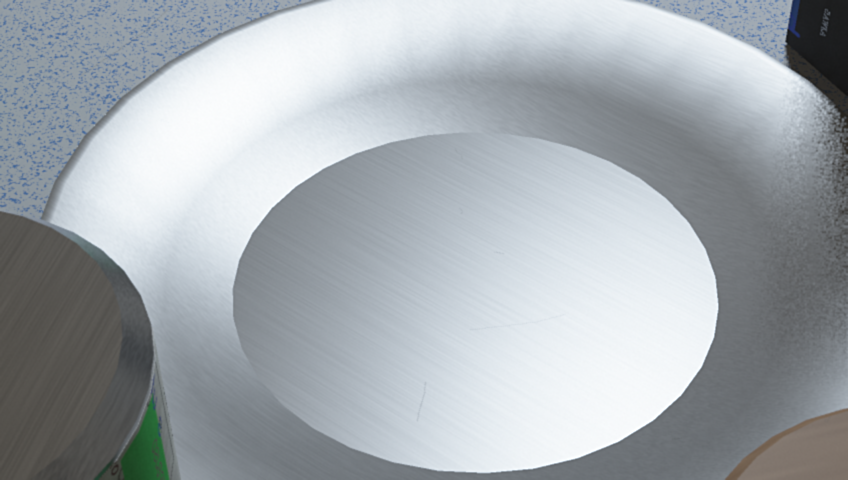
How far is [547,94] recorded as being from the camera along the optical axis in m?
0.430

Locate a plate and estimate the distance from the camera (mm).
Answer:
(476, 242), 393 mm

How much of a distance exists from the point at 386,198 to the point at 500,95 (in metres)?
0.050

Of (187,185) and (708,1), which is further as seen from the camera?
(708,1)

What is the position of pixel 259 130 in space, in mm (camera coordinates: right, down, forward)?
(-44, -29, 417)

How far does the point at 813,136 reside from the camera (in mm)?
396

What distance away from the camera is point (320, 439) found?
13.57 inches

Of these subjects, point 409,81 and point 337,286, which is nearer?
point 337,286

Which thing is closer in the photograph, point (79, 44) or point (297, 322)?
point (297, 322)

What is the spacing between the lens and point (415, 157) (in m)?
0.418

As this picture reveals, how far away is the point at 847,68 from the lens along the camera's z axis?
437 millimetres

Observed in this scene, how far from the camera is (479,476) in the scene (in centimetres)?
33.7

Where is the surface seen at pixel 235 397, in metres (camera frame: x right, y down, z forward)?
(-0.043, 0.036, 0.351)

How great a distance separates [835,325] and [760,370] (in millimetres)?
20

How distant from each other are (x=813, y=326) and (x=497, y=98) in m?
0.118

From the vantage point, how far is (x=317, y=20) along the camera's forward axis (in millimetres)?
435

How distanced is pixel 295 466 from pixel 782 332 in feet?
0.386

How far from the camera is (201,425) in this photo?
0.337 meters
